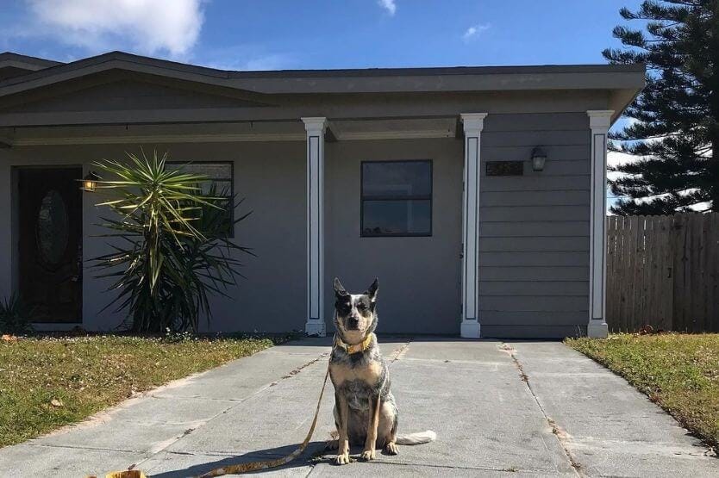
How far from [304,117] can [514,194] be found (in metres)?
3.06

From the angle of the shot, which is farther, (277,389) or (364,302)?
(277,389)

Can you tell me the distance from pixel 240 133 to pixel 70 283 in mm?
3868

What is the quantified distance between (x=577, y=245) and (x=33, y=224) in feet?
28.6

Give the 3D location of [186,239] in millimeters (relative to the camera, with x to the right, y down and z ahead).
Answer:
(-2330, 12, 8562)

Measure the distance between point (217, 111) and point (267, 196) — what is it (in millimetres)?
1869

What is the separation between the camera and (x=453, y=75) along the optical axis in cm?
832

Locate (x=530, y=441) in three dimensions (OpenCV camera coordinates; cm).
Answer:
(107, 127, 397)

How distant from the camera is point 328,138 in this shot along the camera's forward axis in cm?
986

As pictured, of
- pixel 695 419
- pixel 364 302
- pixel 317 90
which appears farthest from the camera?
pixel 317 90

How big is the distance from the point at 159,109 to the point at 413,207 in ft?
13.4

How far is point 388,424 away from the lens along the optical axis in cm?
366

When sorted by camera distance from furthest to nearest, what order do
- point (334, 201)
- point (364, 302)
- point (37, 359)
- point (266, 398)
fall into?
1. point (334, 201)
2. point (37, 359)
3. point (266, 398)
4. point (364, 302)

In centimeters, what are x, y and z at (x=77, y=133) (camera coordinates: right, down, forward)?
(-452, -170, 1018)

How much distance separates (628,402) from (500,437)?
1491mm

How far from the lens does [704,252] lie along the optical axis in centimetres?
988

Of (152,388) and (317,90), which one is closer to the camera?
(152,388)

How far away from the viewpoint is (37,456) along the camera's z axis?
12.0 feet

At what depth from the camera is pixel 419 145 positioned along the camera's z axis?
395 inches

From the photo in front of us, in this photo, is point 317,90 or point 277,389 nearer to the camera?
point 277,389

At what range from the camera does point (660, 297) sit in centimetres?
991

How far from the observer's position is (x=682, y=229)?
991 cm

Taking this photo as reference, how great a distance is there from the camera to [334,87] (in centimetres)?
848
